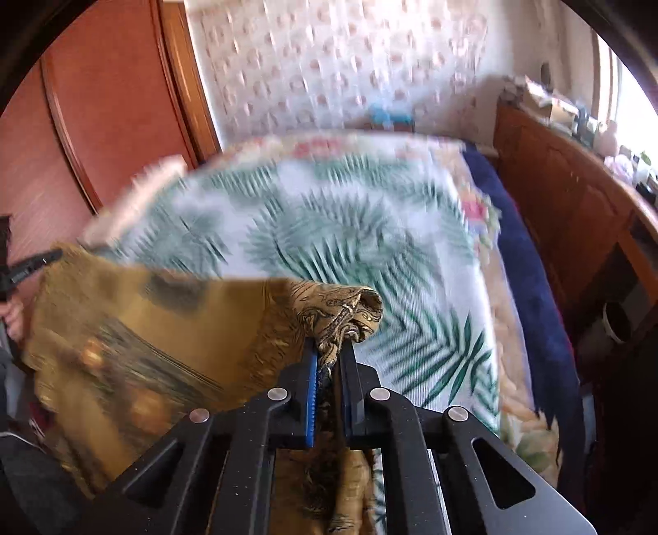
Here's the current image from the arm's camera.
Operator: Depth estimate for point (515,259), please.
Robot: 47.0 cm
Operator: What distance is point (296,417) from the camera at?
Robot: 7.0 cm
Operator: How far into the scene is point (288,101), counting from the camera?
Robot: 163.2 cm
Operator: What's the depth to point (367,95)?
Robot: 150.7 cm
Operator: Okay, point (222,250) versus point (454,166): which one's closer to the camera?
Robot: point (222,250)
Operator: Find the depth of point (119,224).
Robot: 34.5 cm
